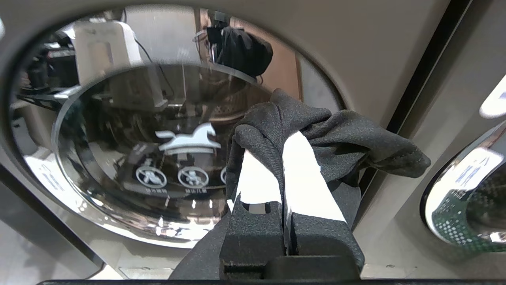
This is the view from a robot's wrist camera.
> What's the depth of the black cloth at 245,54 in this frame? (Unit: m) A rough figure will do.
0.30
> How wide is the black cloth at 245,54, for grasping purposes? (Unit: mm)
61
